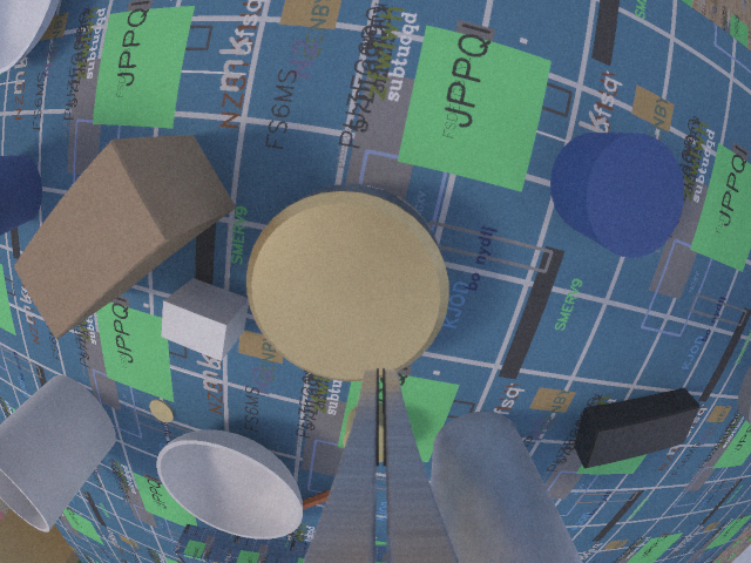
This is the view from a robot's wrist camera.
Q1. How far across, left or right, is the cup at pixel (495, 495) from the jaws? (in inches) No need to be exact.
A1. Right 2 in

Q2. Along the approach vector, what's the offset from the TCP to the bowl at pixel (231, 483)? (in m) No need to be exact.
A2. Roughly 0.08 m

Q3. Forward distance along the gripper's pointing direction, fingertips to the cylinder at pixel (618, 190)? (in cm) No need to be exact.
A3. Roughly 4 cm

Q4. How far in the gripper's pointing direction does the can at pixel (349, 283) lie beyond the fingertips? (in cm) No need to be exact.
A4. Roughly 5 cm

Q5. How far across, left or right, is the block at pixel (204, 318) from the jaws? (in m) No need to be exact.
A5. Left 0.08 m

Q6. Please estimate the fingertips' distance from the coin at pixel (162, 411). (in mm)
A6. Roughly 201 mm

